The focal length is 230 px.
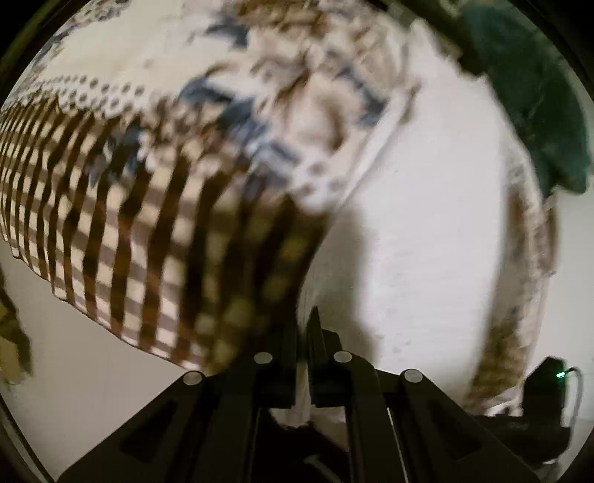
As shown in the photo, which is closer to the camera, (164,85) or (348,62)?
(164,85)

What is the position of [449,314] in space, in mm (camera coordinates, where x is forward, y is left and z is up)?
(193, -157, -67)

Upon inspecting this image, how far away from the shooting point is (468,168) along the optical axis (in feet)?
0.74

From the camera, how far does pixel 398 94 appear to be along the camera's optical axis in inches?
7.66

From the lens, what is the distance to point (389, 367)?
0.538 ft

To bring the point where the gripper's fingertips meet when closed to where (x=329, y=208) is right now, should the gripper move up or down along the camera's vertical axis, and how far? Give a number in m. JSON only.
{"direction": "up", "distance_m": 0.064}

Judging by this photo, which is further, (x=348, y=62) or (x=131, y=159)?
(x=348, y=62)

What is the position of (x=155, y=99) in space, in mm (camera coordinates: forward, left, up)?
(120, 111, 116)

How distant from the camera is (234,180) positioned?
14.3 cm

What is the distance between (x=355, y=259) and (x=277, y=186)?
7.5 centimetres

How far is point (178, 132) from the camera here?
0.13 metres

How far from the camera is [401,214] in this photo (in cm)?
17.6

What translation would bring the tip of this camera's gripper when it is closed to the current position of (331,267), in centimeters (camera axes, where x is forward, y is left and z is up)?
(2.1, -2.2, 2.3)

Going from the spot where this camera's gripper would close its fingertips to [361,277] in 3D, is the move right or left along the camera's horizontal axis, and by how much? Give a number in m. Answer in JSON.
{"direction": "right", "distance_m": 0.045}

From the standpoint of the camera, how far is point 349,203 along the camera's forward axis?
16.3 cm

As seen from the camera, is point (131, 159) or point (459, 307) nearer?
point (131, 159)

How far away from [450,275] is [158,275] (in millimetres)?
255

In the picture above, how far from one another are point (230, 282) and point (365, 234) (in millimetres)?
101

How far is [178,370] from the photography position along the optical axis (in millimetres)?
134

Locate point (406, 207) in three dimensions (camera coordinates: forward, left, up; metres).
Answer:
(0.179, -0.093, 0.037)

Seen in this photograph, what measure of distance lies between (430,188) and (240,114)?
186 mm

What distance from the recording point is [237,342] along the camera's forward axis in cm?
13.7

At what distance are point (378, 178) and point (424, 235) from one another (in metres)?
0.07

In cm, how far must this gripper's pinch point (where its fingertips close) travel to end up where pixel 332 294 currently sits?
2.9

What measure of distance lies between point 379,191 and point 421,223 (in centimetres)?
5.3
